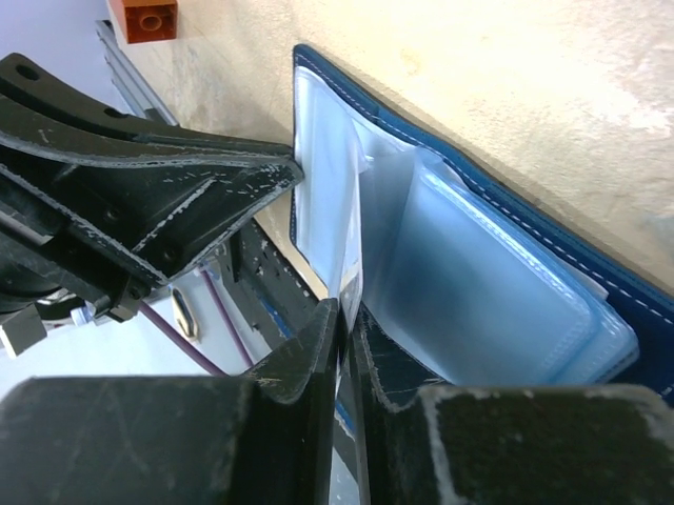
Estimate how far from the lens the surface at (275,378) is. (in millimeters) 79 millimeters
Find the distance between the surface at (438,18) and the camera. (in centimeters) 10.3 centimeters
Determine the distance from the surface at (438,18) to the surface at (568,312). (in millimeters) 79 millimeters
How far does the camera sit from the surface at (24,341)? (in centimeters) 106.2 centimeters
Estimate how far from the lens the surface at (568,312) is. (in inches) 3.8 inches
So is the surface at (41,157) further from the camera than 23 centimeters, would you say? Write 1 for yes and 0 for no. 0
